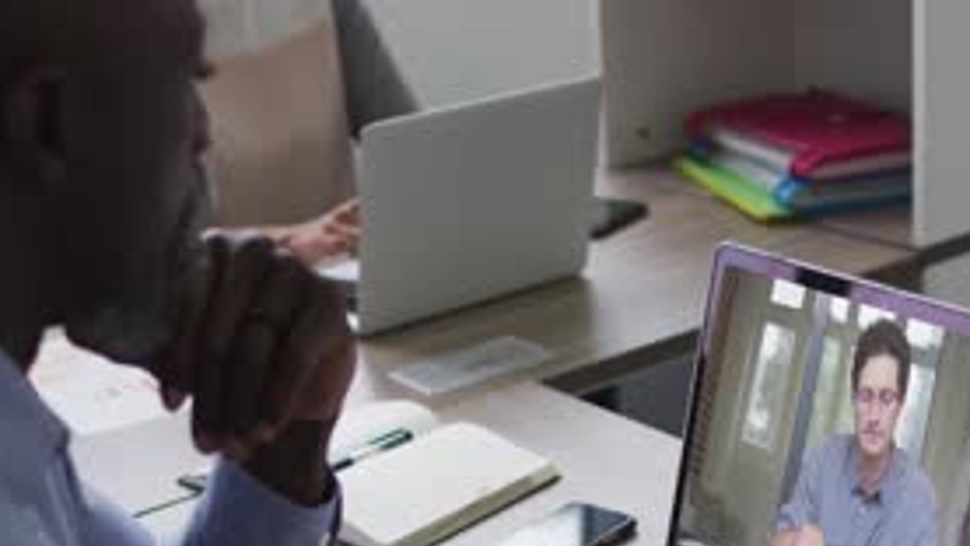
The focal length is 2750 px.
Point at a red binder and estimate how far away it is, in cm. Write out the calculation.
Location: (807, 131)
Endpoints: (688, 124), (912, 138)
Size in the image = √((912 − 688)² + (138 − 124)²) = 224 px
True size ≈ 24.8 cm
Distance from the camera = focal length × true size ÷ size in the image = 2750 × 24.8 ÷ 224 = 304.5 cm
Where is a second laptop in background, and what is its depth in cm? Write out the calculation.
Location: (474, 201)
Endpoints: (358, 285), (597, 110)
Size in the image = √((597 − 358)² + (285 − 110)²) = 296 px
True size ≈ 28.1 cm
Distance from the camera = focal length × true size ÷ size in the image = 2750 × 28.1 ÷ 296 = 261.1 cm
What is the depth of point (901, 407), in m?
1.890
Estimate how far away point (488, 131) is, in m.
2.575
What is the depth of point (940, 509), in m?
1.873
